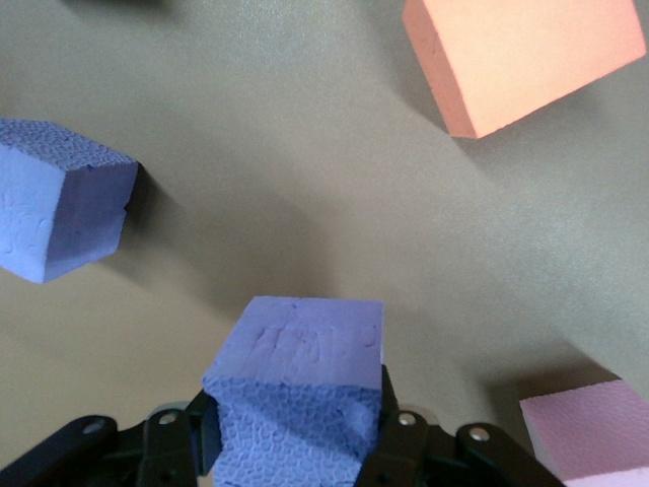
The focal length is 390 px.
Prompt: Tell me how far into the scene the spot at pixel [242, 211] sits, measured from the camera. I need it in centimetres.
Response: ~22.5 centimetres

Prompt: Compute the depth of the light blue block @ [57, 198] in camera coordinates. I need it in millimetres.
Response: ~172 millimetres

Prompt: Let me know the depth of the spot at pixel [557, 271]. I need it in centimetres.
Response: ~21.4 centimetres

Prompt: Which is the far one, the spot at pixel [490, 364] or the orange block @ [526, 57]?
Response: the spot at pixel [490, 364]

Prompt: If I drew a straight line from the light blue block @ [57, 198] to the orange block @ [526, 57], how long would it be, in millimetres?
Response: ~197 millimetres

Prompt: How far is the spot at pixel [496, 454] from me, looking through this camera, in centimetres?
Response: ~9.8 centimetres

